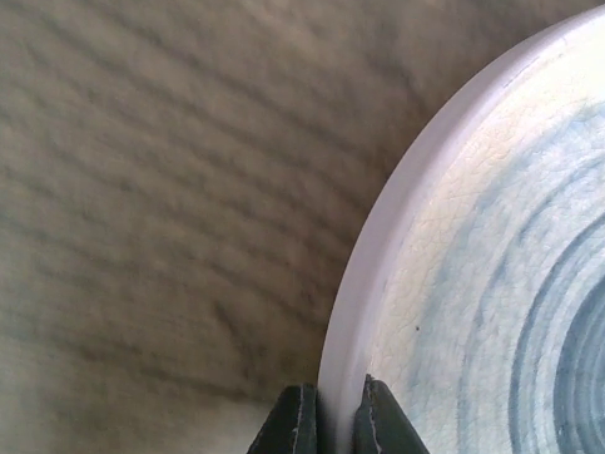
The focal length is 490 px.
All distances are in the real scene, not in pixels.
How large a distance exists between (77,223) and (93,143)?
0.01m

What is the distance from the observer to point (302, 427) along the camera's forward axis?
0.239 feet

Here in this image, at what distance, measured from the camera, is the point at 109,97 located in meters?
0.09

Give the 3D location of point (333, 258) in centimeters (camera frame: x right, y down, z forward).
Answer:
(0.7, 0.7, 10.7)

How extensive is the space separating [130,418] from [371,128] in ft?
0.25

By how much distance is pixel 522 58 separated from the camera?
8.9 centimetres

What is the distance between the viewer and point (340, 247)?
0.351 ft

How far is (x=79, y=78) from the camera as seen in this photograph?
91 mm

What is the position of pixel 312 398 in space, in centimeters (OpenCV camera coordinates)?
(0.2, 3.0, 8.4)

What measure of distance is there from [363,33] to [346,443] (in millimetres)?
81

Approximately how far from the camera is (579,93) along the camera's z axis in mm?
100

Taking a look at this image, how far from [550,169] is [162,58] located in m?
0.08

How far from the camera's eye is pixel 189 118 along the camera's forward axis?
9.7 centimetres

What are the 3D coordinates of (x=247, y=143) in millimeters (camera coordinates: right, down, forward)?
(-11, -17, 100)

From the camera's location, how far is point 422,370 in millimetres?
100

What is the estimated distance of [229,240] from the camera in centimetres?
10.1

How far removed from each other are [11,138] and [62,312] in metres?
0.03

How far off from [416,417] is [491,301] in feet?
0.10
